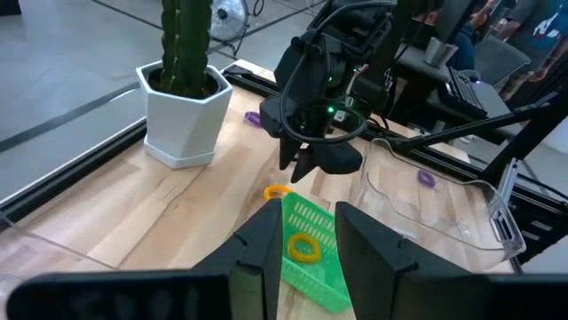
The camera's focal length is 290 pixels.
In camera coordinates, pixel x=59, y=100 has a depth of 209.3 cm.
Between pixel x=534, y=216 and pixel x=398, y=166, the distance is 39.9 cm.
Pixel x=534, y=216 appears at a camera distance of 74.9 cm.
